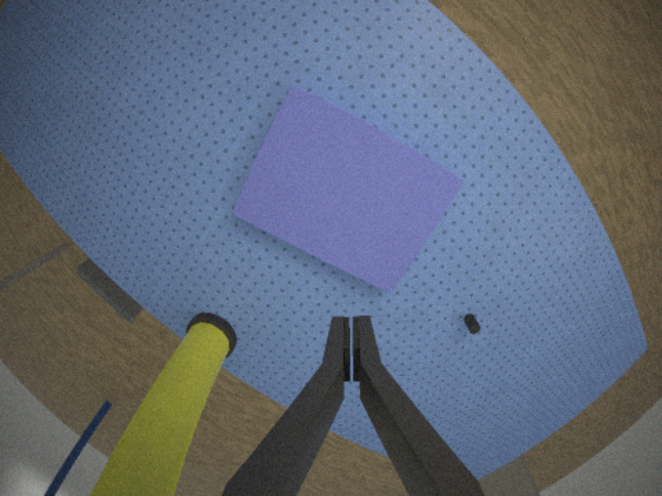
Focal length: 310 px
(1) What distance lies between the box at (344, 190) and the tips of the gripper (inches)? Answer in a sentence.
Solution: The gap between the jaw tips and the box at (344, 190) is about 10.8 inches.
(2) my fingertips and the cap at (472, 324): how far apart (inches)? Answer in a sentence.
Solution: The Euclidean distance from the gripper fingertips to the cap at (472, 324) is 15.3 inches.
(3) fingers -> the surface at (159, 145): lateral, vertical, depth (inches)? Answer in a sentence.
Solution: The arm brings its fingertips to the surface at (159, 145) by translating the gripper 10.7 inches left, 3.1 inches up and 12.0 inches forward.
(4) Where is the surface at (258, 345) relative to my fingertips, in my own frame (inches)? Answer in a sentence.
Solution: The arm brings its fingertips to the surface at (258, 345) by translating the gripper 5.9 inches left, 10.1 inches down and 12.2 inches forward.
